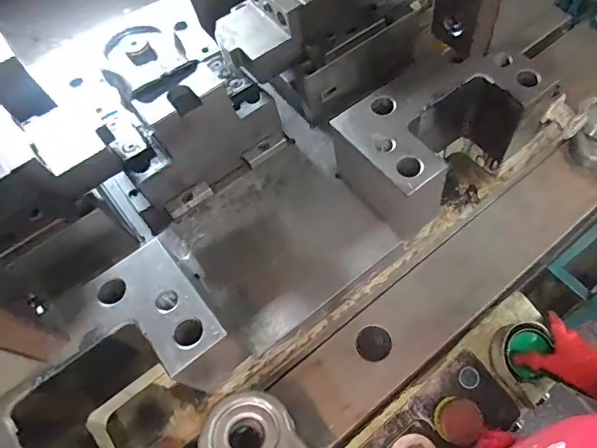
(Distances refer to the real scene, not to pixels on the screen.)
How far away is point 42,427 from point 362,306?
0.367 m

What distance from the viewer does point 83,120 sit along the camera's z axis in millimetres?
584

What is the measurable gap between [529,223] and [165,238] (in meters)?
0.550

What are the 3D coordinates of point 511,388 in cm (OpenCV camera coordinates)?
(29.3, 22.7, 54.2)

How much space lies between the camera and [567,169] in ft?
2.190

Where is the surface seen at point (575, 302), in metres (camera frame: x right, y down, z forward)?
(0.688, 0.194, 0.973)

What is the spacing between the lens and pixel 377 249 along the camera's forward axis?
510 millimetres

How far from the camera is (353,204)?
0.549 meters

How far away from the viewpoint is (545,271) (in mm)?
1019

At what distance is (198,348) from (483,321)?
1.321ft

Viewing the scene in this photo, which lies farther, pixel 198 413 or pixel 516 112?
pixel 198 413

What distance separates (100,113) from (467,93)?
1.492ft

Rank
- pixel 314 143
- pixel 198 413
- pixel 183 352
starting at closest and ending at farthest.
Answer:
pixel 183 352, pixel 198 413, pixel 314 143

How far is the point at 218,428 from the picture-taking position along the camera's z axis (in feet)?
1.557

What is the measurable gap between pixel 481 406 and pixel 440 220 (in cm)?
26.8

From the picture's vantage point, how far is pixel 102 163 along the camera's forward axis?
0.526 m

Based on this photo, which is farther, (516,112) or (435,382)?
(435,382)

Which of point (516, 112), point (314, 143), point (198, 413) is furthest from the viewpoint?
point (314, 143)

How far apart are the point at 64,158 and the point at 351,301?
370mm

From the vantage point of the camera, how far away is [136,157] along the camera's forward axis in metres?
0.561

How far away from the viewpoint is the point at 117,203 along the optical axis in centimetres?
59.0

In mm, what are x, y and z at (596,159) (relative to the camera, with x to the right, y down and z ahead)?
(485, -105, 650)

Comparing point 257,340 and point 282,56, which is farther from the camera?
point 282,56
